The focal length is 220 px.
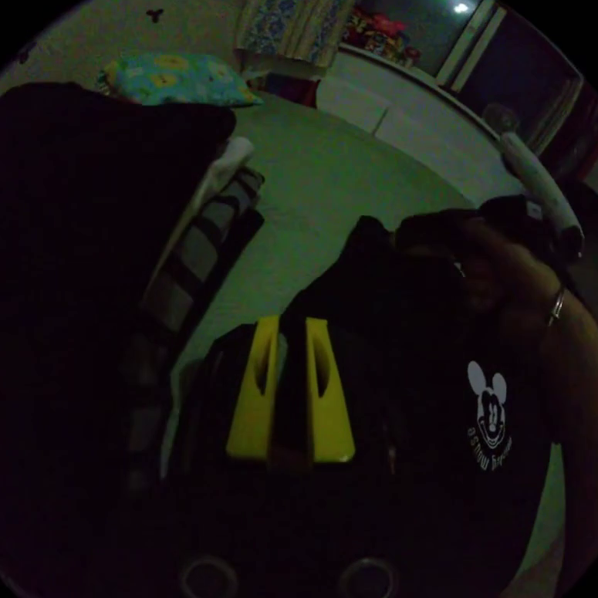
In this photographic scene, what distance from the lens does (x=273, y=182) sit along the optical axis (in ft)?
1.237

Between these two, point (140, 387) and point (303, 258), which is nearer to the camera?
point (140, 387)

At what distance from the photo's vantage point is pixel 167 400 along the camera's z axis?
141 mm

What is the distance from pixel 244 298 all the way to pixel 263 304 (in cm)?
2.1

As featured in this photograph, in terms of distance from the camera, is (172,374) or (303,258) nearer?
(172,374)

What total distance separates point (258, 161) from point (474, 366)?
570mm

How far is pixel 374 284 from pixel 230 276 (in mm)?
181

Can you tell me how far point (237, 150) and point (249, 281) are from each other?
0.144 meters

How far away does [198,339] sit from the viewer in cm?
18.8

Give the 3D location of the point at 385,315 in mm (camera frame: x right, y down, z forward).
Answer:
(109, 18, 261)

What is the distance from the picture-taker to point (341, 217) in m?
0.372

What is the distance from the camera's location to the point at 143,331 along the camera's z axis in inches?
4.26

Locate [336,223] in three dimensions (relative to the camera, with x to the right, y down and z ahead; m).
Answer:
(0.062, -0.128, 0.354)

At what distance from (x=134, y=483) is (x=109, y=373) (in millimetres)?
82

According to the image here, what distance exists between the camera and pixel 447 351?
0.273 m

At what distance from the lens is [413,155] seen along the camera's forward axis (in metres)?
1.197

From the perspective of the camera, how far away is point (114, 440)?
7.5 cm

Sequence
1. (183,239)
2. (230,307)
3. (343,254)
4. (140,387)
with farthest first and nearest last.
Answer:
(343,254), (230,307), (183,239), (140,387)

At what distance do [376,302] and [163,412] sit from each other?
0.255m

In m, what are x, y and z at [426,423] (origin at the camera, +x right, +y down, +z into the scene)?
(0.158, 0.144, 0.207)

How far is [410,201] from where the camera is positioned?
1.847 feet

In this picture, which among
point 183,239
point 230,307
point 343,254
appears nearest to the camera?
point 183,239

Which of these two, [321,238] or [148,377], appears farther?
[321,238]
